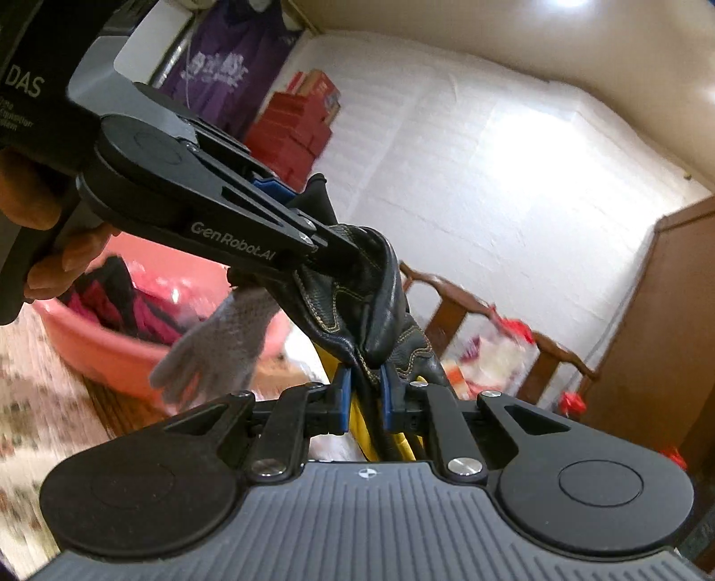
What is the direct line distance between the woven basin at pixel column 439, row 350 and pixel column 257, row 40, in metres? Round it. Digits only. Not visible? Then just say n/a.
n/a
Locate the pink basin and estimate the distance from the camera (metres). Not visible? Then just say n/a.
column 111, row 353, 0.2 m
